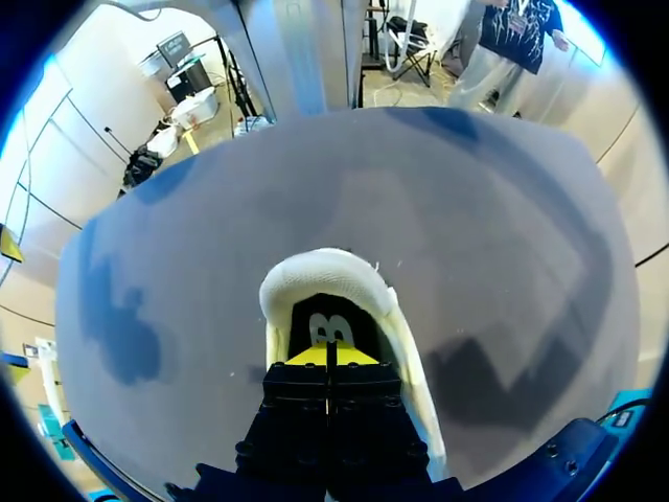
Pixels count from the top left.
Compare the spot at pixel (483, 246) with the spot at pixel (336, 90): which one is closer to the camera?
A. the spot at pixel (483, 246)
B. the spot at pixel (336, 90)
A. the spot at pixel (483, 246)
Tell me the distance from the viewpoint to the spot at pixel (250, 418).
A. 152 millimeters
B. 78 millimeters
A. 152 millimeters
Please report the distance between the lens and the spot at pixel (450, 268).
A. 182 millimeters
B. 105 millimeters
A. 182 millimeters
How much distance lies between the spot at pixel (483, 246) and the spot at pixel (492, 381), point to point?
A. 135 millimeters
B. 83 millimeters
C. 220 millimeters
A. 135 millimeters
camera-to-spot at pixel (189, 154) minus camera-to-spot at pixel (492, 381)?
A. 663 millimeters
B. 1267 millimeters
B. 1267 millimeters
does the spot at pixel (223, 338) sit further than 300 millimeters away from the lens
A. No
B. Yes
A. No
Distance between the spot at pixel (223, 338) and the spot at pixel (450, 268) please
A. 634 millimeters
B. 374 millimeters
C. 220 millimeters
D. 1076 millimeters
C. 220 millimeters
